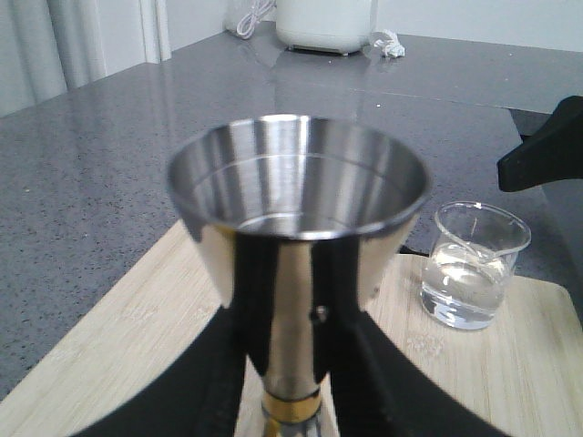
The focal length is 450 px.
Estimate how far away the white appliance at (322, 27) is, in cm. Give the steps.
Physical size ≈ 21.5 cm
Edge pixels: (275, 27), (373, 27)
Size in pixels = 373 - 275 = 98 px
Depth = focal length × physical size / size in pixels = 450 × 21.5 / 98 = 98.7 cm
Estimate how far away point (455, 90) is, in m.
0.781
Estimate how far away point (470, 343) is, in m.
0.257
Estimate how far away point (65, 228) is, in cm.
36.1
